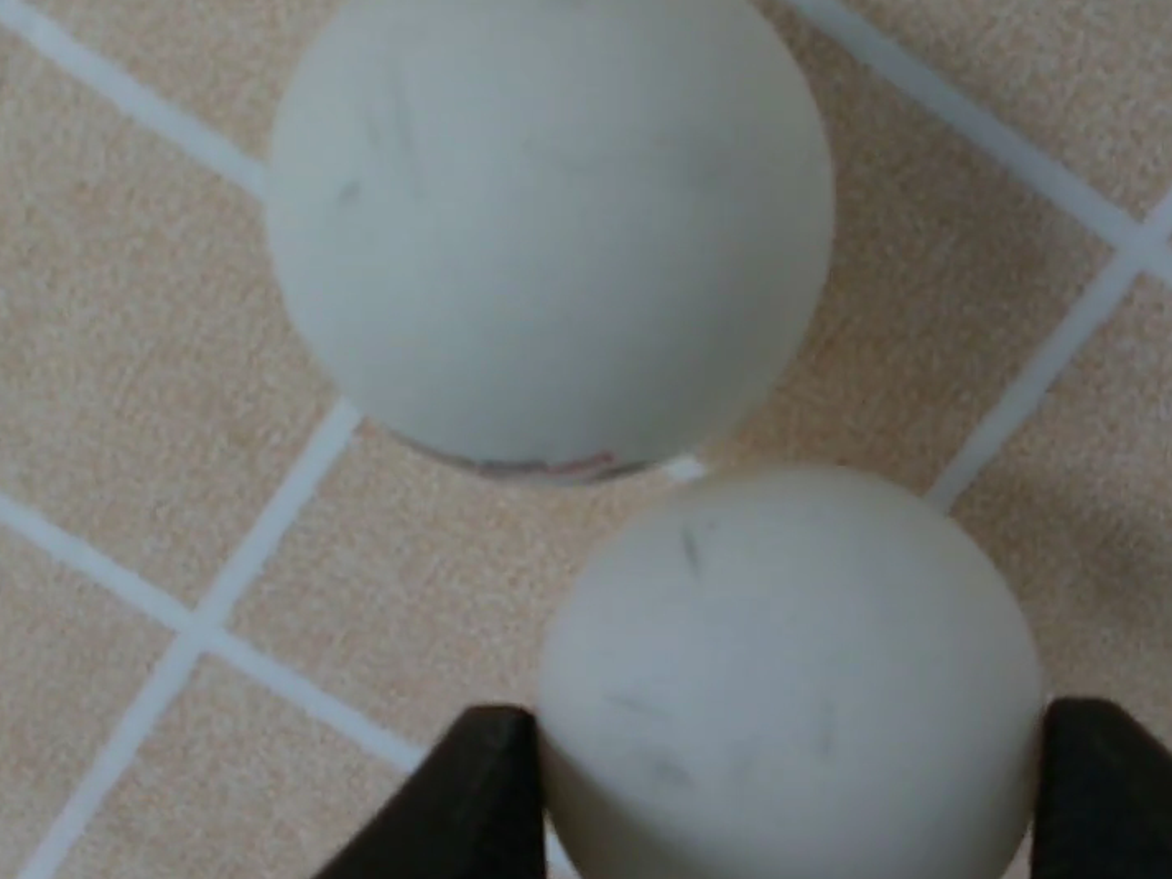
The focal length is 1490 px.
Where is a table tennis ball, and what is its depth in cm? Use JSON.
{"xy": [789, 690], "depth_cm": 9.6}
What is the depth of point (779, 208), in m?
0.094
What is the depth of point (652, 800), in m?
0.099
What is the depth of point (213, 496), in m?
0.135
